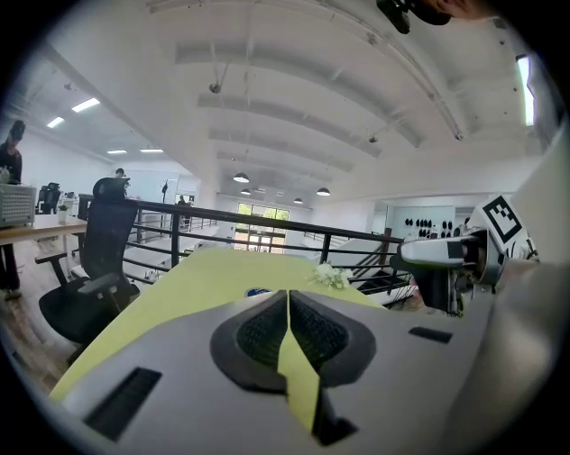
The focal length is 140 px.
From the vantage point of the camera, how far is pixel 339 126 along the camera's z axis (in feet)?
9.64

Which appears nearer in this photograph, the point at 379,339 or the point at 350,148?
the point at 379,339

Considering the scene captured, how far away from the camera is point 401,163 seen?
3035 millimetres

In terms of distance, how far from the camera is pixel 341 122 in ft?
9.06

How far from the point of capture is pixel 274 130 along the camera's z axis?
347.6 centimetres

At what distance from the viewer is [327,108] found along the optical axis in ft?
7.96

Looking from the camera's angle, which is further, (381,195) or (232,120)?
(381,195)

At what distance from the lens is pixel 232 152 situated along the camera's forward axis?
4664mm

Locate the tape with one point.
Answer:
[258, 291]

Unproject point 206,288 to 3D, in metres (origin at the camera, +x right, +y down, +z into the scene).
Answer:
(-0.255, 0.202, 0.389)

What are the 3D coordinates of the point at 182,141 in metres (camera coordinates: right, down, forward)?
(-2.507, -2.113, 2.520)

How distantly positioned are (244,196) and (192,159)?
3162mm

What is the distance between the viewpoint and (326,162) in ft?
15.35

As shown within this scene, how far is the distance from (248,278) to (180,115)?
3762 mm

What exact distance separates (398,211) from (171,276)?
6.54 m

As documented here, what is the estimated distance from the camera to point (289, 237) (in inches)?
279.92

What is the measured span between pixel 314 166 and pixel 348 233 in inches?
176.23

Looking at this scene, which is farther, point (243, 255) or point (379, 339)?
point (243, 255)
